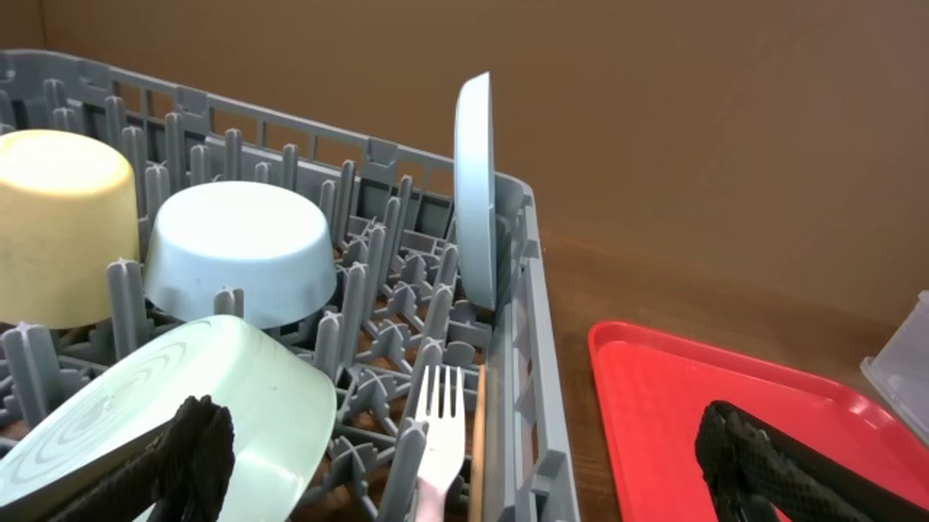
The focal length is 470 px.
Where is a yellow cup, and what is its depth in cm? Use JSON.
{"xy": [68, 225], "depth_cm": 22.1}
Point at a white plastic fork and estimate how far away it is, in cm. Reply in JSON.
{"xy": [443, 456], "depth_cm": 21.4}
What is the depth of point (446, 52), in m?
0.542
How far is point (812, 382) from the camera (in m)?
0.451
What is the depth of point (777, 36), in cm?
50.4
